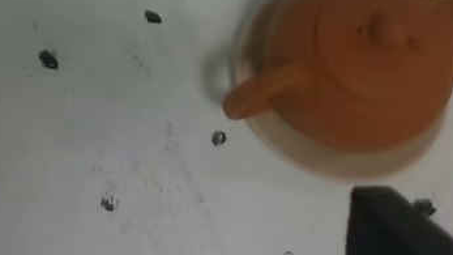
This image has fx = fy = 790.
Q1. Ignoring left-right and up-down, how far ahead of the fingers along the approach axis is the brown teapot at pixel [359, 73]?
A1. 205 millimeters.

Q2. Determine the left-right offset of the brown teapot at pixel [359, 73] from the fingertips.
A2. 91 millimeters right.

